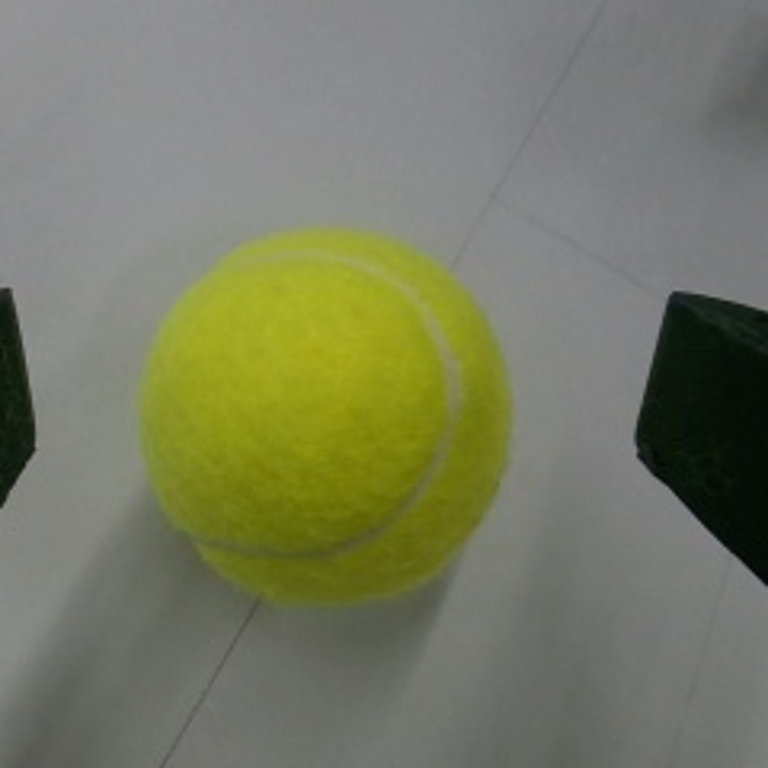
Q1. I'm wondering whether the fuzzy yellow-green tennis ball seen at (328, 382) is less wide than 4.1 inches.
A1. yes

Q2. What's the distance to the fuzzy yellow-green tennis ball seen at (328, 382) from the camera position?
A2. 3.8 inches

